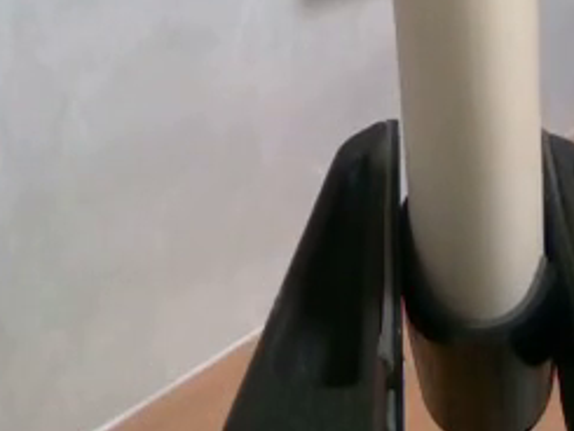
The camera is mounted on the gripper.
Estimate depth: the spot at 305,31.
77.7 cm
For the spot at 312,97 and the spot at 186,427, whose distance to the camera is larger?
the spot at 312,97
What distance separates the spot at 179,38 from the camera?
69.0 cm
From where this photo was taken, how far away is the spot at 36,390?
70.1 cm
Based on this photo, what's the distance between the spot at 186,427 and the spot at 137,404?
8.9 cm
